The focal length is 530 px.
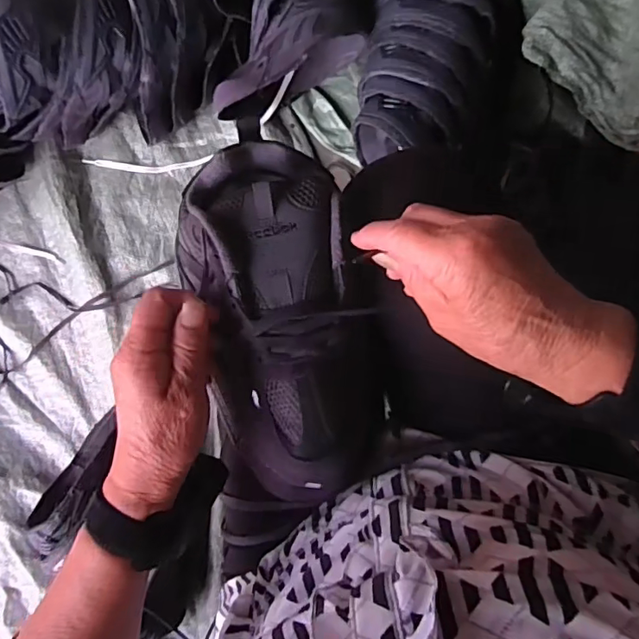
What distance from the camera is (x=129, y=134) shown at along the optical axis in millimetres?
795

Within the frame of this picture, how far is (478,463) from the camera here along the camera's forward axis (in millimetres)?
373

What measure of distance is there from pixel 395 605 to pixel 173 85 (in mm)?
677

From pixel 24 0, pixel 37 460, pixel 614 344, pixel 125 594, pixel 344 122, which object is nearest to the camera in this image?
pixel 614 344

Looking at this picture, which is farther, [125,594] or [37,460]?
[37,460]

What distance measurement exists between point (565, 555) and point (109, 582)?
0.248 metres

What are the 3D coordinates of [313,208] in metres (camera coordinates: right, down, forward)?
(-0.004, -0.072, 0.337)

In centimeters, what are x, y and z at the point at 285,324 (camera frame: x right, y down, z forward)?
(-2.2, 0.2, 34.1)

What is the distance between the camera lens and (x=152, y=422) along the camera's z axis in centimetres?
31.0

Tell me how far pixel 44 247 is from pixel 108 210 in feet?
0.404

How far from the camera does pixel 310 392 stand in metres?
0.347

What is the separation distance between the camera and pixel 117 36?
0.627 m

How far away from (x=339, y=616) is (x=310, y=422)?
118mm

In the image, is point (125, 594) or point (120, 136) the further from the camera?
point (120, 136)

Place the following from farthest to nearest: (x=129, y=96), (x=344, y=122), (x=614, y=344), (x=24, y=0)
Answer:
(x=344, y=122), (x=129, y=96), (x=24, y=0), (x=614, y=344)

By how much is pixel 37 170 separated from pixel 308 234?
0.663 metres

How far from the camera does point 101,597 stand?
0.310m

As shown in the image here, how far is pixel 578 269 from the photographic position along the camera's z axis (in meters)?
0.740

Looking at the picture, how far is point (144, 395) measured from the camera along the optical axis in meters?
0.308

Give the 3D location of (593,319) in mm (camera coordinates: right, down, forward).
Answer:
(136, 0, 265)

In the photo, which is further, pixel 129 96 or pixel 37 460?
pixel 37 460

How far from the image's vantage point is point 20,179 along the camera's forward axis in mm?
813

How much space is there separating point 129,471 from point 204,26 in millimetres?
598
